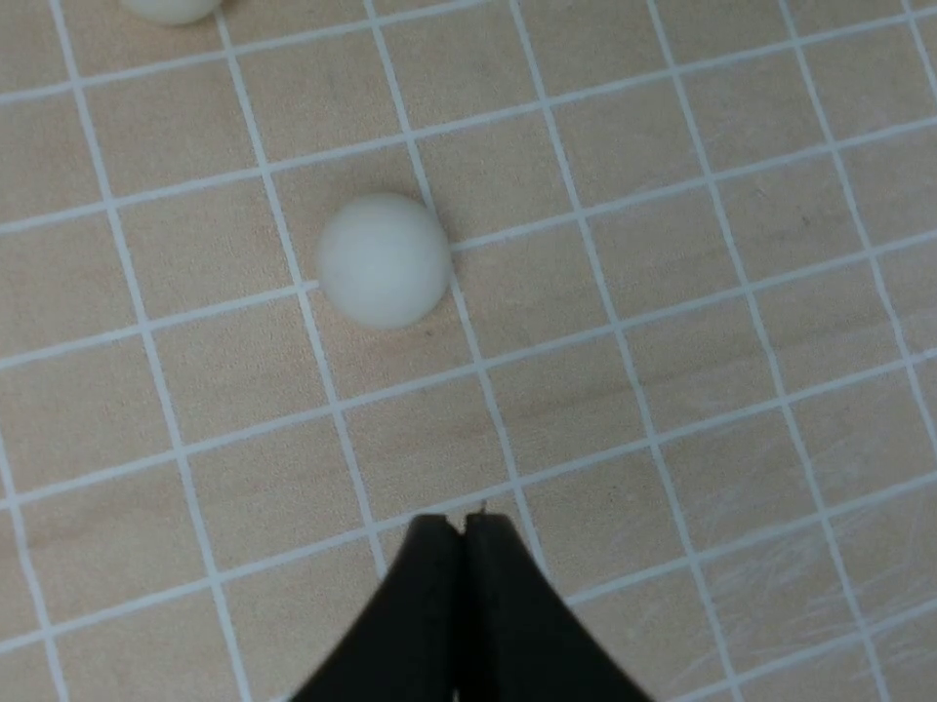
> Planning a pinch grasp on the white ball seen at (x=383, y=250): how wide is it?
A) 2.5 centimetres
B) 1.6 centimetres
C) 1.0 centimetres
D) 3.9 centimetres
D
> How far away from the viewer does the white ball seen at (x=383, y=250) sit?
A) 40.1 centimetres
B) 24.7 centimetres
B
